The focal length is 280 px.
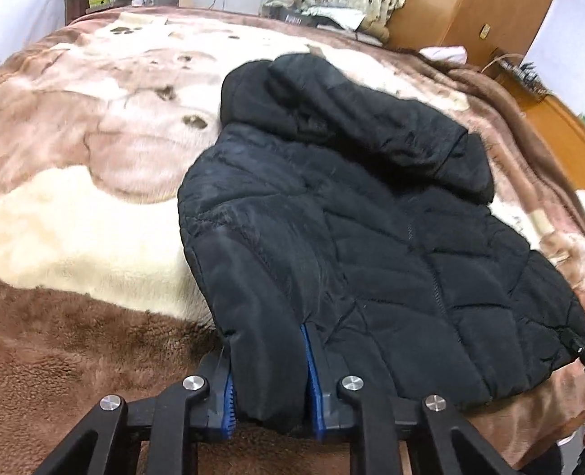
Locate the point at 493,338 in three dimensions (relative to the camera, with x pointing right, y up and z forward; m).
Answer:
(0.211, -0.098, 0.217)

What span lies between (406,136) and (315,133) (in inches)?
5.20

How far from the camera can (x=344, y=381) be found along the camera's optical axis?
74mm

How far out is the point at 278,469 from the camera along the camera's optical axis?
154 mm

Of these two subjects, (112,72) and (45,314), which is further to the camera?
(112,72)

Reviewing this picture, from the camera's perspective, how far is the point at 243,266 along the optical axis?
118 mm

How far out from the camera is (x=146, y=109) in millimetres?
354

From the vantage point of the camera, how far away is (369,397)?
6.7 centimetres

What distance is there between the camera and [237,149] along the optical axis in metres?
0.268

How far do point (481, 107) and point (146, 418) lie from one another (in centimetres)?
108.9

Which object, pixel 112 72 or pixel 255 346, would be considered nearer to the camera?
pixel 255 346

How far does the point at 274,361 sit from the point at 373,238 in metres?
0.198

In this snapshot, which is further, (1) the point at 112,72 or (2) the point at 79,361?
(1) the point at 112,72

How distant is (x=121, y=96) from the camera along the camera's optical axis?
35.7 cm

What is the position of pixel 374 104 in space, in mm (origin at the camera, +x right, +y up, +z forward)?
(117, 188, 349)

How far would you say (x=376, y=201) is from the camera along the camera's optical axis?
0.311m

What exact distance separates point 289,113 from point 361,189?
142 millimetres

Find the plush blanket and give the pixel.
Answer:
(51, 222)
